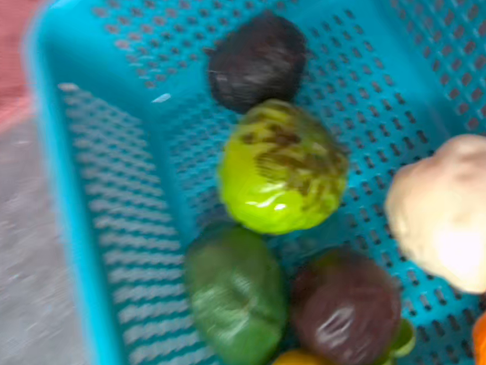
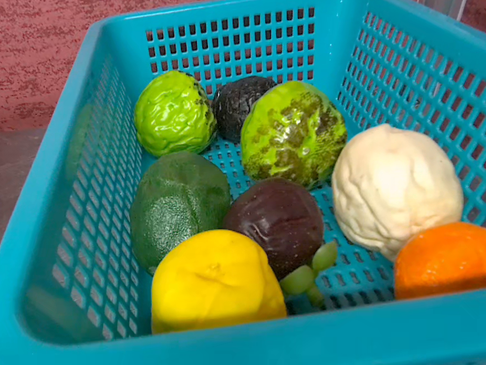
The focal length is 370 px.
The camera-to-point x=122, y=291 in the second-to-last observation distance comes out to twenty centimetres.
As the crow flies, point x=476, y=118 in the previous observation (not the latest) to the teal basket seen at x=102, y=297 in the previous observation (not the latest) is twenty-four centimetres.
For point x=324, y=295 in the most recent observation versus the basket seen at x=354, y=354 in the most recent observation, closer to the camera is the basket seen at x=354, y=354 in the most recent observation.
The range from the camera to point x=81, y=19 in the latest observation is thirty-nine centimetres.
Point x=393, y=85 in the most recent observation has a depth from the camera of thirty-two centimetres.
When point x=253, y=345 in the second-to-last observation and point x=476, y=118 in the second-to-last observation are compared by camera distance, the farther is point x=476, y=118 in the second-to-last observation.
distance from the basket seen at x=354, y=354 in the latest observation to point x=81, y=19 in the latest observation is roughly forty-two centimetres
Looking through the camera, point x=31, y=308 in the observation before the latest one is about thirty centimetres away.
